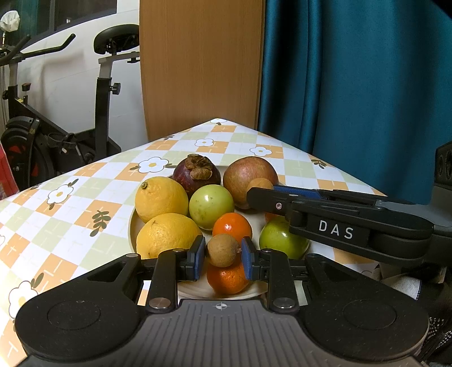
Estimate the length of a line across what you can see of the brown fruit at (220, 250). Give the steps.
Physical span ≈ 2.3 cm
Edge pixels: (215, 266), (227, 234)
Apparent span = √((227 − 215)² + (266 − 234)²) = 34 px
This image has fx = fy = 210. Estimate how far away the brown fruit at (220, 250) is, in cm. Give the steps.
Depth = focal length × physical span / apparent span = 210 × 2.3 / 34 = 14.2 cm
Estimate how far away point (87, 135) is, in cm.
77.5
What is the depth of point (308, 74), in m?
0.435
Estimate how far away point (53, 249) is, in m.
0.181
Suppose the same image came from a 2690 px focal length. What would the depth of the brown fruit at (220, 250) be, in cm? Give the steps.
Depth = focal length × physical span / apparent span = 2690 × 2.3 / 34 = 182.0 cm
